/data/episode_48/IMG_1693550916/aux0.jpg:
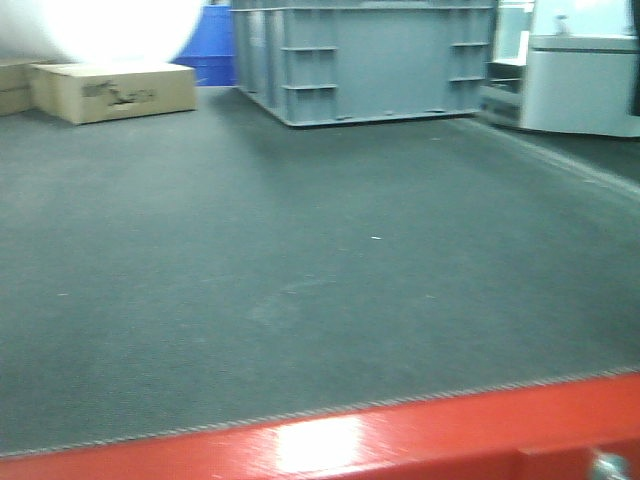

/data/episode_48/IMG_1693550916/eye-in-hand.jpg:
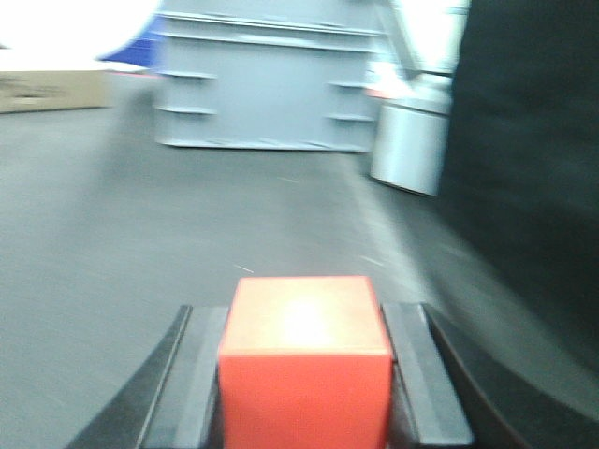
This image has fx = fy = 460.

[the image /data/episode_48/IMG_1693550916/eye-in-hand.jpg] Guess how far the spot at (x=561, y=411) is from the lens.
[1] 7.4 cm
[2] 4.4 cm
[1] 7.4 cm

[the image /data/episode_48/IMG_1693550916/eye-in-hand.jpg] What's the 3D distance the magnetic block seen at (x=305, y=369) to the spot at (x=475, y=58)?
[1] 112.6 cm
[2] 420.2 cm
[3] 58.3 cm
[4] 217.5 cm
[3] 58.3 cm

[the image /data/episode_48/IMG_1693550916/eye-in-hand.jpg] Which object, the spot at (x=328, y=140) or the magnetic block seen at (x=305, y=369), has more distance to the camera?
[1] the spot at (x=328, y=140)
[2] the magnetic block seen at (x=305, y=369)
[1] the spot at (x=328, y=140)

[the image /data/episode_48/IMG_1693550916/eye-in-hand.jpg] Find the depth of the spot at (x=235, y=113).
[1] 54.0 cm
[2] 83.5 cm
[2] 83.5 cm

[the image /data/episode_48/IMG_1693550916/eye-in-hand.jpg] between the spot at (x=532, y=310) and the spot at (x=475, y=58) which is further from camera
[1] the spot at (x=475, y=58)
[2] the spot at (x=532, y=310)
[1] the spot at (x=475, y=58)

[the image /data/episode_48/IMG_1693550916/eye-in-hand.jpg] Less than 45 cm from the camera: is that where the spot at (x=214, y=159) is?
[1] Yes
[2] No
[2] No

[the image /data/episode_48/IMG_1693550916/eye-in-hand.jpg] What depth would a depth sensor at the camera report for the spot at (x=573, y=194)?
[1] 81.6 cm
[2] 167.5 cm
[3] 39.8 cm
[3] 39.8 cm

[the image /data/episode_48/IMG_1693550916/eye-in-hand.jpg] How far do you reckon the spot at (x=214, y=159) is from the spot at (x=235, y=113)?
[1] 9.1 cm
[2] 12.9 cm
[1] 9.1 cm

